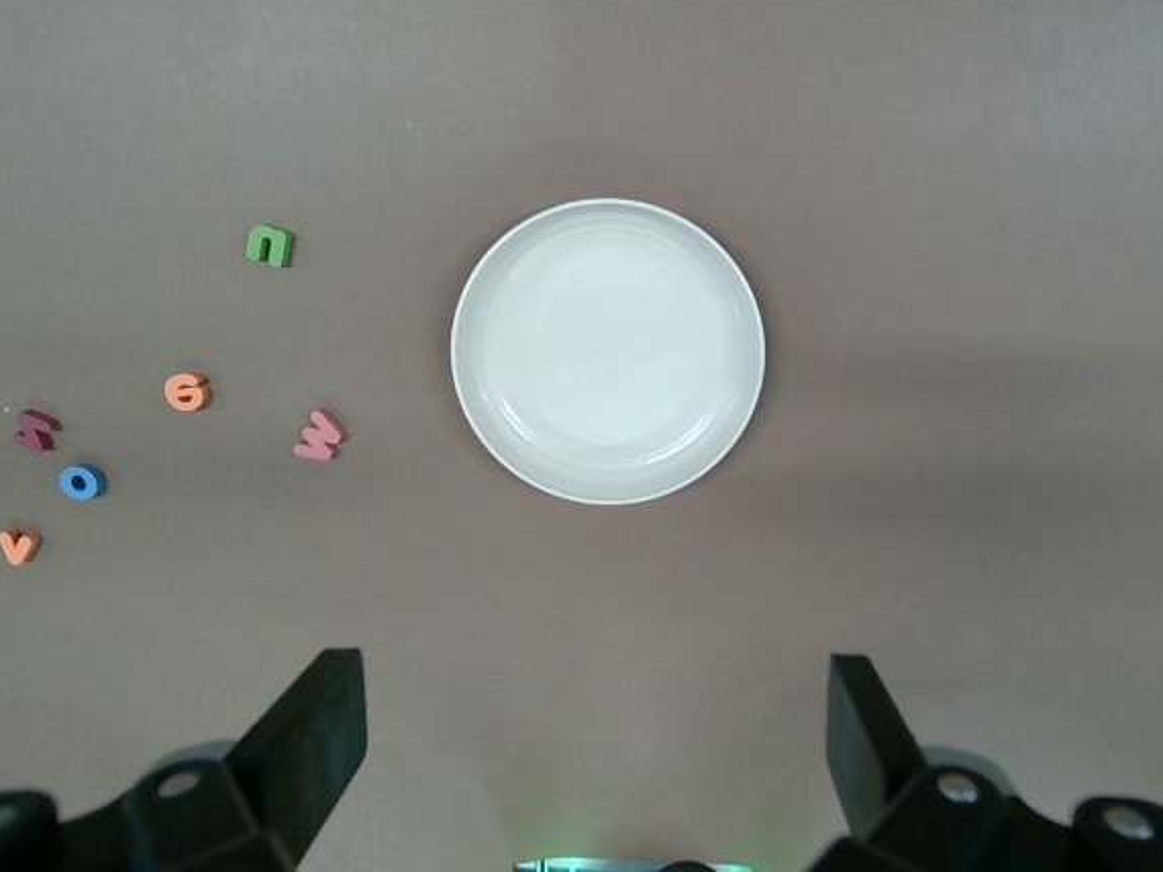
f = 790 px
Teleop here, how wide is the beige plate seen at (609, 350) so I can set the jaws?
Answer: It's about 20.0 centimeters across.
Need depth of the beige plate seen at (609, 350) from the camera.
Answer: The camera is 51.9 centimeters from the beige plate seen at (609, 350).
